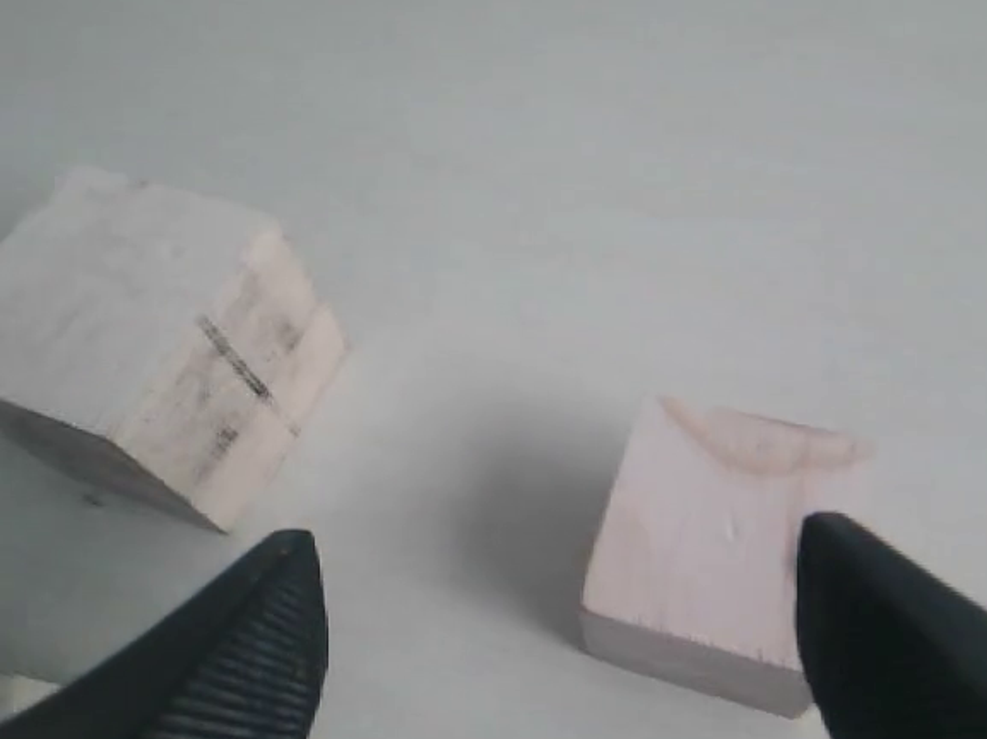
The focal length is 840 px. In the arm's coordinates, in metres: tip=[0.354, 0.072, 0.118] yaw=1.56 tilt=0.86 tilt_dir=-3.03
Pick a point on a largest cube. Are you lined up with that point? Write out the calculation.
Largest cube: at (173, 348)
Spot straight below the gripper: (606, 698)
Gap right in the picture ~ -0.113 m
Gap up in the picture ~ 0.082 m
Picture right, in the arm's axes = (cos(yaw), sin(yaw)) = (cos(1.56), sin(1.56)) = (0.011, 1.000)
Picture up, in the arm's axes = (-sin(yaw), cos(yaw)) = (-1.000, 0.011)
Move = gap right * picture right + gap up * picture up = -0.113 * (0.011, 1.000) + 0.082 * (-1.000, 0.011) = (-0.083, -0.112) m
New position = tip + move = (0.354, 0.072) + (-0.083, -0.112) = (0.271, -0.040) m
Distance to move = sqrt((-0.083)**2 + (-0.112)**2) = 0.139 m
Lined up (within 0.02 m)? 0.139 >= 0.02, so no
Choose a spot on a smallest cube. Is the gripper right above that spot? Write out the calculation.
Smallest cube: at (690, 585)
Spot straight below the gripper: (606, 698)
Gap right in the picture ~ 0.023 m
Gap up in the picture ~ 0.018 m
Picture right, in the arm's axes = (cos(yaw), sin(yaw)) = (cos(1.56), sin(1.56)) = (0.011, 1.000)
Picture up, in the arm's axes = (-sin(yaw), cos(yaw)) = (-1.000, 0.011)
Move = gap right * picture right + gap up * picture up = 0.023 * (0.011, 1.000) + 0.018 * (-1.000, 0.011) = (-0.018, 0.023) m
New position = tip + move = (0.354, 0.072) + (-0.018, 0.023) = (0.336, 0.095) m
Distance to move = sqrt((-0.018)**2 + 0.023**2) = 0.029 m
Lined up (within 0.02 m)? 0.029 >= 0.02, so no
